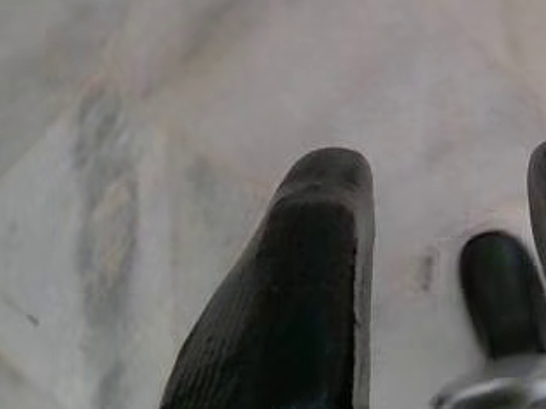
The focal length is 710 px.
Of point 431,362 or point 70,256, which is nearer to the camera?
point 431,362

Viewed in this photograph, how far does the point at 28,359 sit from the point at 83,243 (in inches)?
5.76

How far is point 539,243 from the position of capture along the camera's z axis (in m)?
0.10

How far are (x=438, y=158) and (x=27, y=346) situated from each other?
0.51 metres

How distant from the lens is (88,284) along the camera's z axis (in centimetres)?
82.9

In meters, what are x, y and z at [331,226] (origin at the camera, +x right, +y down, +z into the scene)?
(0.006, 0.002, 0.070)

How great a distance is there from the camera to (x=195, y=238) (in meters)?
0.77

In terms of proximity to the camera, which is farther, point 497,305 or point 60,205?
point 60,205

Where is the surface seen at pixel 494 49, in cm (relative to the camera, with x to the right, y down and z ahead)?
(21.2, -14.9, 65.8)

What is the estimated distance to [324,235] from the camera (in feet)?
0.23

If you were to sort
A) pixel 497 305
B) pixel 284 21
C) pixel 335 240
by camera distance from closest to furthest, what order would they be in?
pixel 335 240
pixel 497 305
pixel 284 21

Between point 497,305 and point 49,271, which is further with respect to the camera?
point 49,271

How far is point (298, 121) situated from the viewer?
734 millimetres

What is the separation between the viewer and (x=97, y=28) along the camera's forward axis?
85.3 cm

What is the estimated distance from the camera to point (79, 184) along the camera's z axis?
84.2 centimetres

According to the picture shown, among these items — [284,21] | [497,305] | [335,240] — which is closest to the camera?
[335,240]

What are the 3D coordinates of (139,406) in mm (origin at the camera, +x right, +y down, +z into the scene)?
(-137, 211, 798)

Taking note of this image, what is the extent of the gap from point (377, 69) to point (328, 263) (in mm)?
661

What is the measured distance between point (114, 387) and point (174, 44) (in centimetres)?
37.7

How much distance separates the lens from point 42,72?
0.88m

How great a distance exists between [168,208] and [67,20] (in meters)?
0.27

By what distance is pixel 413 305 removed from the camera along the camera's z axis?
0.68 meters
